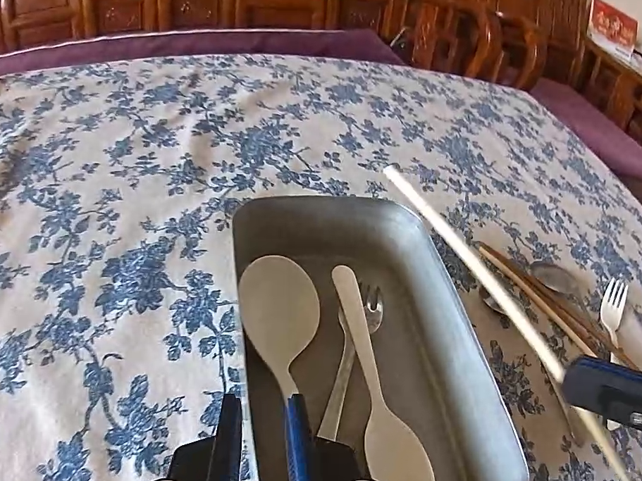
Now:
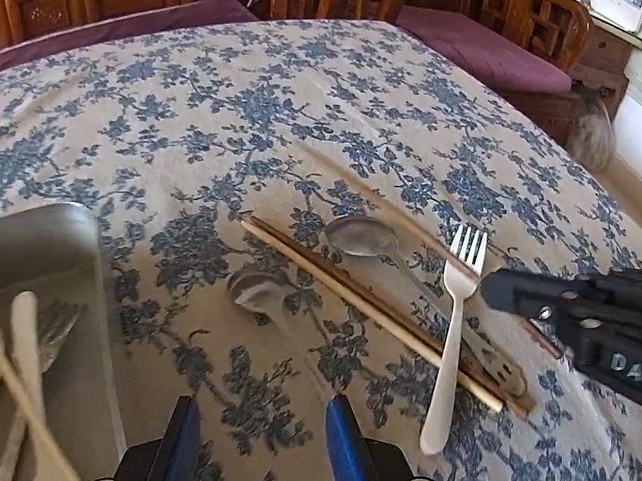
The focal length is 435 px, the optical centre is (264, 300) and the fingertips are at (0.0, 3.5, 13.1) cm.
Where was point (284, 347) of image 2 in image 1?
[520, 346]
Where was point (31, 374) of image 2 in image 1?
[362, 339]
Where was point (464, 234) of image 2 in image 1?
[613, 288]
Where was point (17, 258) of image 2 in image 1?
[320, 234]
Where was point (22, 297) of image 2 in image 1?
[342, 270]
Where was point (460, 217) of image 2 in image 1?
[608, 276]
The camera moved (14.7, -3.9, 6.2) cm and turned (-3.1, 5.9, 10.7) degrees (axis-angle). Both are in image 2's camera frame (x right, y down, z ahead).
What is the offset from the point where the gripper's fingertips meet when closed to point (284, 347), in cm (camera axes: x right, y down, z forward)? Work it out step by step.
Match in image 1: (520, 346)
Lens distortion: too large to triangulate
Estimated depth ~ 22.8 cm
Right of the camera = (x - centre x) * depth / focal length = (284 - 264) * 22.8 / 435 = 1.0 cm
Down from the camera = (y - centre y) * depth / focal length = (347 - 300) * 22.8 / 435 = 2.5 cm
Offset = (right, down, depth) - fingertips = (1.0, 2.5, 22.8) - (0.0, 3.5, 13.1) = (1.0, -1.0, 9.7) cm
Would closing now pinch that exact spot? no
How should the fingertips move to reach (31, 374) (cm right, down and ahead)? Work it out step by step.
Match in image 1: (362, 339)
Lens distortion: too large to triangulate
Estimated depth ~ 18.7 cm
Right of the camera ~ -11.3 cm
Down from the camera ~ 3.6 cm
Offset = (right, down, depth) - fingertips = (-11.3, 3.6, 18.7) - (0.0, 3.5, 13.1) = (-11.3, 0.1, 5.6) cm
Would closing now pinch that exact spot? no
